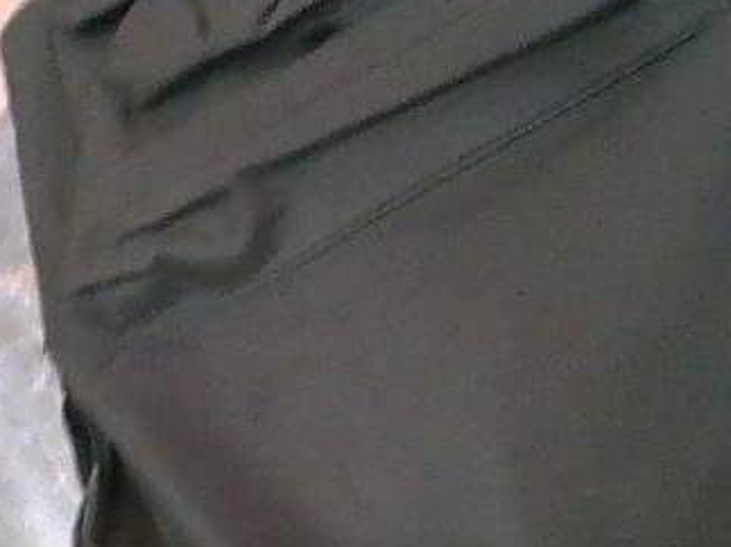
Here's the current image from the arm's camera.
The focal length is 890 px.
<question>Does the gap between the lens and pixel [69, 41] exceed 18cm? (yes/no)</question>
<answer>yes</answer>
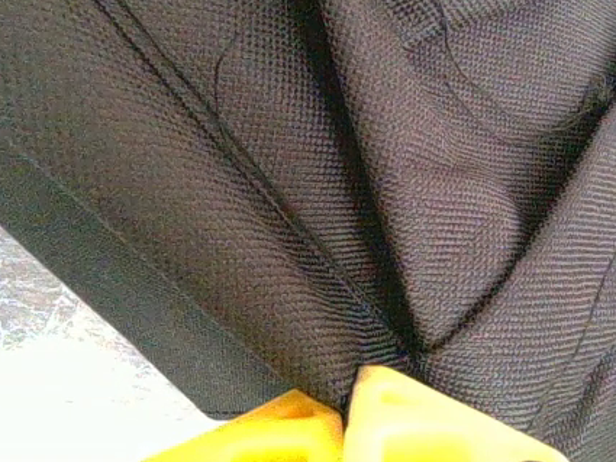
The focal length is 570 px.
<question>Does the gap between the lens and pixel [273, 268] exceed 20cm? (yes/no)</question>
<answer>no</answer>
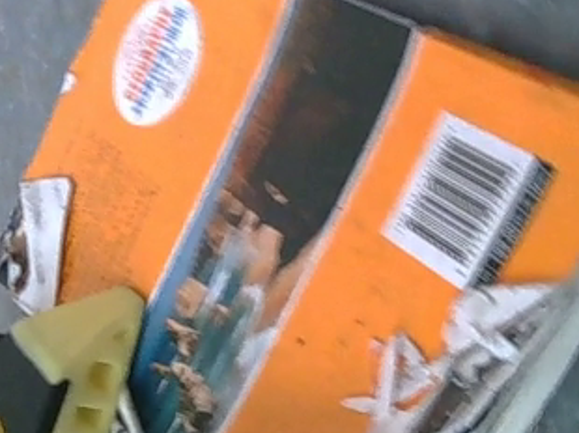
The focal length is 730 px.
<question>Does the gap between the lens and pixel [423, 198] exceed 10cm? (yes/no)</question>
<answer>yes</answer>
